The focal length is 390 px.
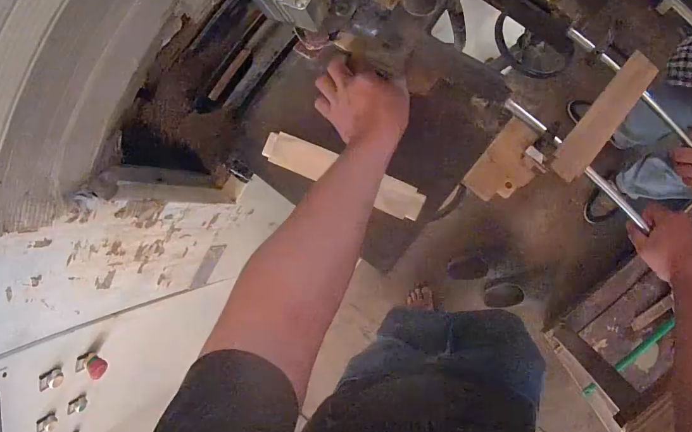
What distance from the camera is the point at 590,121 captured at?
43.0 cm

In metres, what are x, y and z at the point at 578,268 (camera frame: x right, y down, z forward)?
(0.775, 0.158, 1.132)

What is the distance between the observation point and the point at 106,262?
1.398 feet

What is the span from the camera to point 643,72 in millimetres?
407

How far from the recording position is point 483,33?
3.737 feet

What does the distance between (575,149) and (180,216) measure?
1.826 ft

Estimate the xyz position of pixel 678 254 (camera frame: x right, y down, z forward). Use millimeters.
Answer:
(406, 31, 349)

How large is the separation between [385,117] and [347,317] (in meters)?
0.984

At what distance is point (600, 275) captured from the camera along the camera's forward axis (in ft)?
3.627

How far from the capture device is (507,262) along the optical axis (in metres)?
1.216

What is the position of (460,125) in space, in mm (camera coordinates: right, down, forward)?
(150, -126, 503)

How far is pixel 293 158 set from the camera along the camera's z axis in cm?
54.8

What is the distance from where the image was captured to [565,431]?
121.0 centimetres

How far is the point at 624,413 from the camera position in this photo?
0.532 meters
